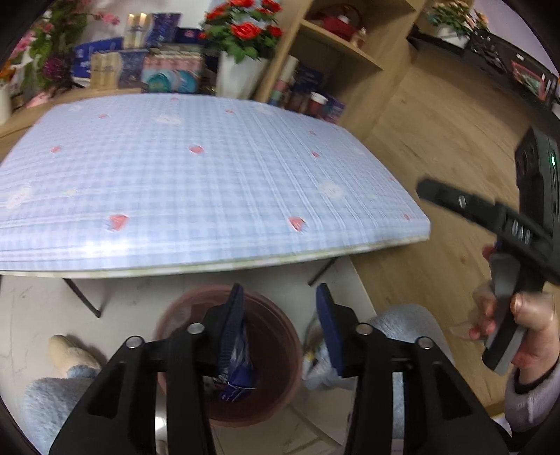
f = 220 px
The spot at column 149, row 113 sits 15 inches from the camera.
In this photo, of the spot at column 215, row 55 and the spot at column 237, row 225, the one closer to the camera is the spot at column 237, row 225.
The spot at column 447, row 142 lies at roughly 22 inches from the camera.
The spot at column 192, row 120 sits 17 inches from the camera.
